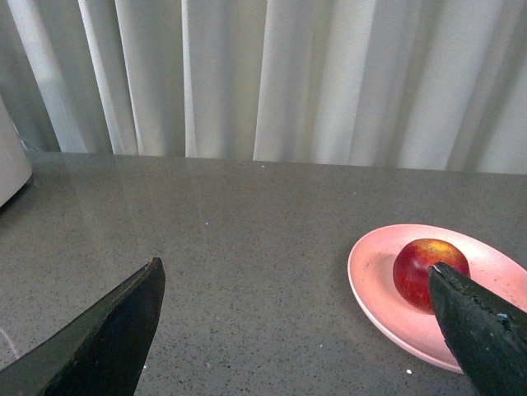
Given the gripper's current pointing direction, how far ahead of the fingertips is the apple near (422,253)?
208 mm
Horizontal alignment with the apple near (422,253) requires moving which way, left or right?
right
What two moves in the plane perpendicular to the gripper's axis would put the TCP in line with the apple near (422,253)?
168 mm to the right / 161 mm down
